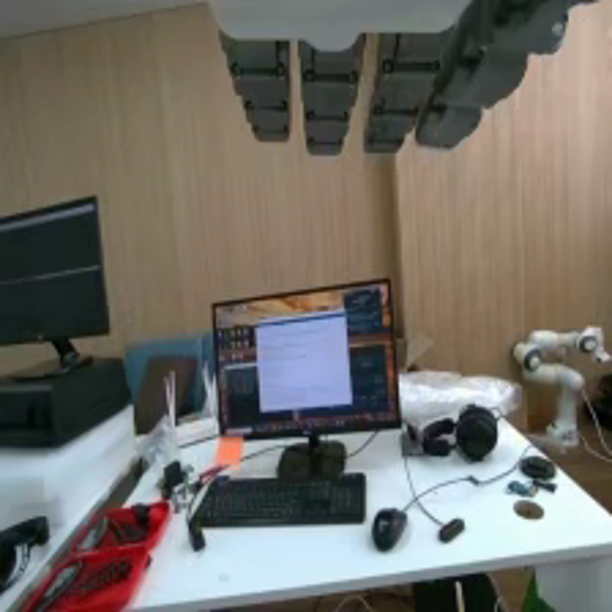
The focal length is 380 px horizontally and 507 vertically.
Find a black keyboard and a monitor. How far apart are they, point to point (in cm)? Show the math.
Black keyboard: at (249, 501), depth ≈ 96.9 cm
Monitor: at (312, 364), depth ≈ 108.1 cm
Difference in the image plane ≈ 30.3 cm
Depth difference = 108.1 - 96.9 = 11.2 cm
Straight-line distance = √(difference in the image plane² + depth difference²) = √(30.3² + 11.2²) = 32.3 cm
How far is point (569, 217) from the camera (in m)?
2.477
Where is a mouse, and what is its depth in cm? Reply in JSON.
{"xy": [389, 523], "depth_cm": 79.7}
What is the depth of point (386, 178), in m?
2.633
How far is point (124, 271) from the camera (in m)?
2.730
